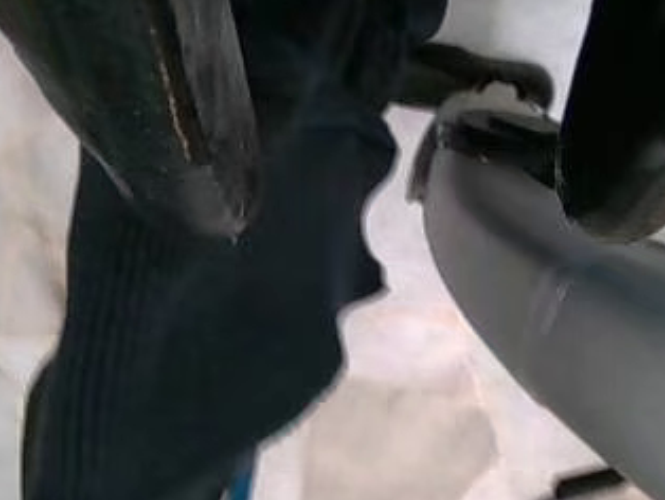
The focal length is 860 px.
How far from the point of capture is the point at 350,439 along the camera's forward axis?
3.483 feet

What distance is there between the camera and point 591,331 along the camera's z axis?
0.310 meters

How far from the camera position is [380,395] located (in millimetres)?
1080

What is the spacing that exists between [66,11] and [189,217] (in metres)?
0.029

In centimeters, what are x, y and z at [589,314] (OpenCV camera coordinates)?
(9.5, 2.4, 31.2)

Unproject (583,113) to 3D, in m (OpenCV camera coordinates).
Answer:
(0.027, -0.015, 0.092)

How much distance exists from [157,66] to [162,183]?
0.71 inches

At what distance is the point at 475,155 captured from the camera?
0.431 metres

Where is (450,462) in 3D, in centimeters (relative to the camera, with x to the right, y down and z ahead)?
(14.5, 26.0, 103.6)

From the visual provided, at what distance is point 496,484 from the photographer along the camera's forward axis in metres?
1.021

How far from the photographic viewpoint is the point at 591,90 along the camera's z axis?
8.8cm

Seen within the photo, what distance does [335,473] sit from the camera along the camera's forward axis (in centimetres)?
104.3

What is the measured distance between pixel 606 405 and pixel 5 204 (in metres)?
0.755

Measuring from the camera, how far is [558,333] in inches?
12.73

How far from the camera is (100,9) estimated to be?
6.1 cm
